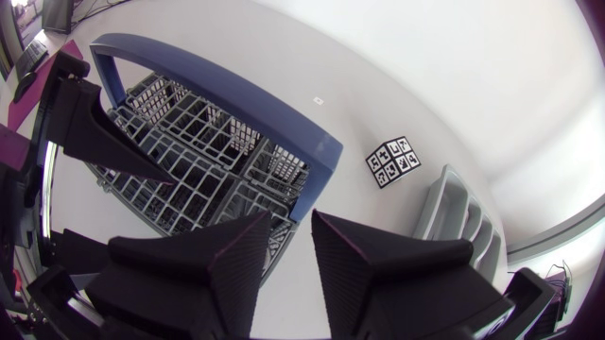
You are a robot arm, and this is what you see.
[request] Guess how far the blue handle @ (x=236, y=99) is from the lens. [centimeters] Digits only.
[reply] 8.8
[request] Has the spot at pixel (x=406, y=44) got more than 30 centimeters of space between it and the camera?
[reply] Yes.
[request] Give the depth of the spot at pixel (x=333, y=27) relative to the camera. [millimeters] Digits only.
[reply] 544
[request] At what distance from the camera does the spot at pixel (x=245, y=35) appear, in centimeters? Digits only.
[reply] 46.5
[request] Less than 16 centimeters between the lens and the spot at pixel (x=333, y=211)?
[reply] No.
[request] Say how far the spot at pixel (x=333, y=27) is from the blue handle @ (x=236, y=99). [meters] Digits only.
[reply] 0.600
